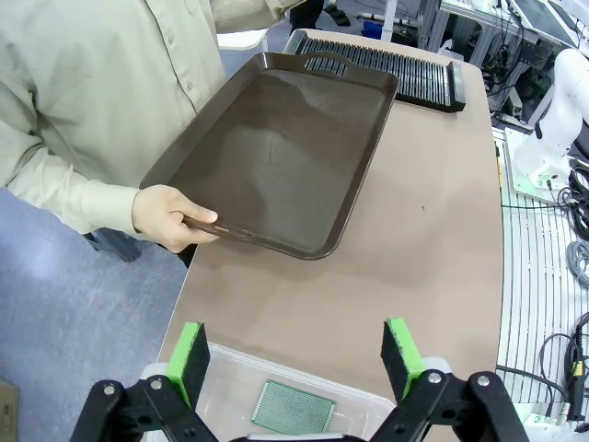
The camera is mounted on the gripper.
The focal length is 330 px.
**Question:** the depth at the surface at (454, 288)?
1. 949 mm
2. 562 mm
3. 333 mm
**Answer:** 2.

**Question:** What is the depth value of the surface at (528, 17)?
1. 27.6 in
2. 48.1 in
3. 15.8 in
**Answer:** 2.

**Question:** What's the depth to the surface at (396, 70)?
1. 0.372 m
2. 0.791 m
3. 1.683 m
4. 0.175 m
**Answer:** 2.

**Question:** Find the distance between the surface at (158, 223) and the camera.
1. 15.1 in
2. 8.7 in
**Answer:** 1.

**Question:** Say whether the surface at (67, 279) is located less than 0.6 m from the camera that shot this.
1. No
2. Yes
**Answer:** 1.

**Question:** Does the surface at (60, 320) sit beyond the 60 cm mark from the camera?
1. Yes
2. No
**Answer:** 1.

